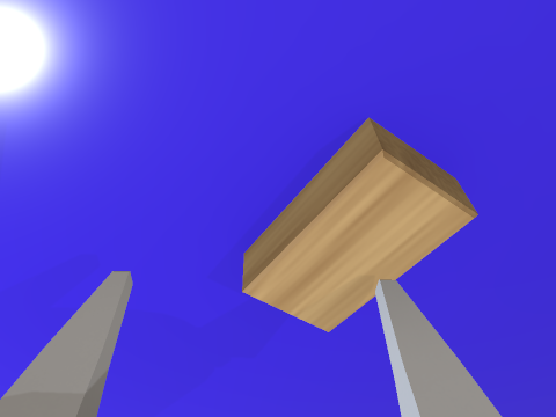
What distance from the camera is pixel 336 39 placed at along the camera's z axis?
0.121m

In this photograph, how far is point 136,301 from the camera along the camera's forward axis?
184 mm

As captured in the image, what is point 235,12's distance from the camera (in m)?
0.116

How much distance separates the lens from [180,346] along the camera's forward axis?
20.4 cm

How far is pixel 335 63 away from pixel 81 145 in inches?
3.25

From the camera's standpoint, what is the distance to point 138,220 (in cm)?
15.8

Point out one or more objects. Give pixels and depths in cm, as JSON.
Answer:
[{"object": "block", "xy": [355, 228], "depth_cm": 13.4}]

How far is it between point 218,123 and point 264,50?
26mm

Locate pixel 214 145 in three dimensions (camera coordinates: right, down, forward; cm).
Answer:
(-2.0, -2.0, 14.0)

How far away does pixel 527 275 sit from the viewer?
0.179m

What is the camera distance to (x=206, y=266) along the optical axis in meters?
0.173

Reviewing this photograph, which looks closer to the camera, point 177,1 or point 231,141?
point 177,1

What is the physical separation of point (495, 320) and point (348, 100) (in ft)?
0.412

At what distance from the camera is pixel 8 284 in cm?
17.6

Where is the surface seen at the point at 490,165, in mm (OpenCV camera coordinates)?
(69, -14, 148)

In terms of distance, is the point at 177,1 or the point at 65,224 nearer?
the point at 177,1

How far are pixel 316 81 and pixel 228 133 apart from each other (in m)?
0.031

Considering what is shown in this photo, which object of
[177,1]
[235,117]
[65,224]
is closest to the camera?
[177,1]
